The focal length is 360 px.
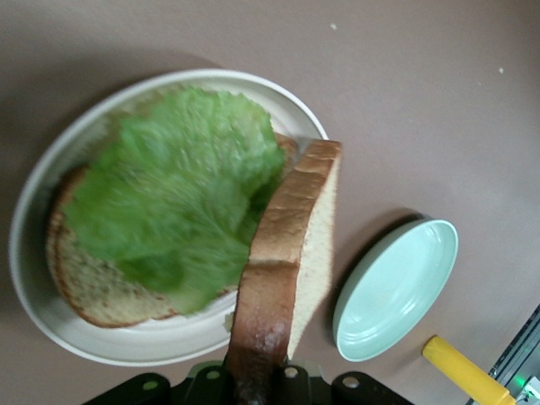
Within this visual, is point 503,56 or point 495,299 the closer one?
point 503,56

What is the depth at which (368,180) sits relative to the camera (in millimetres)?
324

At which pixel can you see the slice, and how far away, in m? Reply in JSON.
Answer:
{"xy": [292, 254], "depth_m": 0.123}

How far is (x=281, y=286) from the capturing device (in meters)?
0.11

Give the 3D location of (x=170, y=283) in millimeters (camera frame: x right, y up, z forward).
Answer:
(-55, -46, 200)

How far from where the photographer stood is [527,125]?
1.500 feet

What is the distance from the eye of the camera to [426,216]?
41.5 centimetres

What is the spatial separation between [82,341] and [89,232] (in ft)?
0.28

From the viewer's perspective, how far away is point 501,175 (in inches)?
19.01

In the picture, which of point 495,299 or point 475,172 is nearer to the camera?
point 475,172

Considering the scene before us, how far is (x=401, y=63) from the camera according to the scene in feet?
0.92

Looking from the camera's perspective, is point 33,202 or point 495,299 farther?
point 495,299

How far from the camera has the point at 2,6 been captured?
0.15 meters

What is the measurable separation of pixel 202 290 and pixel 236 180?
6.6 cm

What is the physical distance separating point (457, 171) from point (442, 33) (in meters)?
0.17

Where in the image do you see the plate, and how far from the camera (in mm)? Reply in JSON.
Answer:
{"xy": [41, 290], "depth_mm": 189}

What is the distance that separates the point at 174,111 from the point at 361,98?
0.16 metres

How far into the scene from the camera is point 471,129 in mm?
384

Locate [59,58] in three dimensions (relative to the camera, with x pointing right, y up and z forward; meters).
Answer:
(-0.095, 0.065, 0.164)
